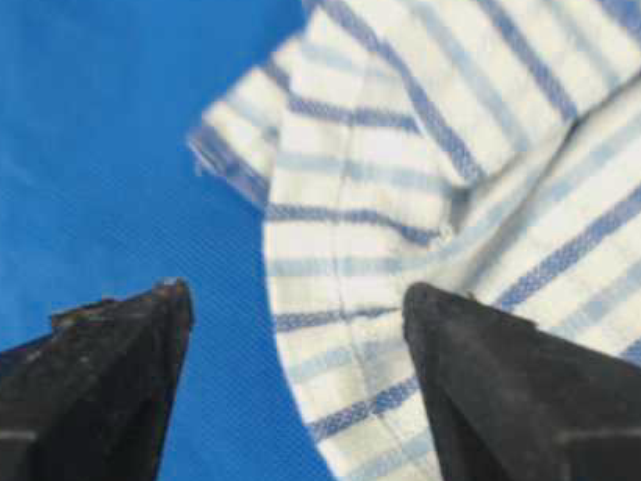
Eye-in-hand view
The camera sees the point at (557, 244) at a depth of 9 inches.
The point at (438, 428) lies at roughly 6 inches from the camera.
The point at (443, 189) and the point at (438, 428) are 4 inches apart.
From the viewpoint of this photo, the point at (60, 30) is 11 inches away.
